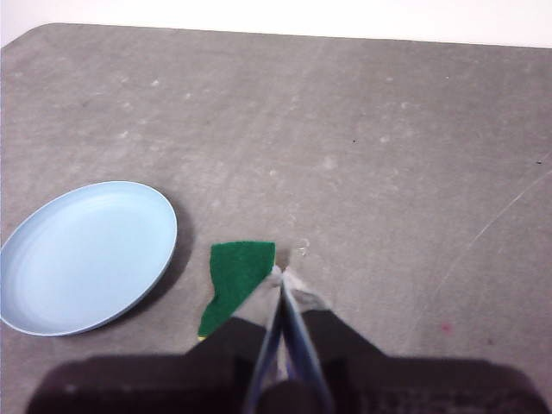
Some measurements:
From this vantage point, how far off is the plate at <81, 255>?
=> approximately 44.2 cm
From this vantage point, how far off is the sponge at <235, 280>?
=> approximately 37.1 cm
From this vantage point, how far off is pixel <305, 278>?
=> approximately 40.4 cm
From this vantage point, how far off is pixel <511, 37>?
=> approximately 65.1 cm
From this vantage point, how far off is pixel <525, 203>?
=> approximately 43.8 cm
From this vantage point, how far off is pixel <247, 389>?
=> approximately 7.0 cm
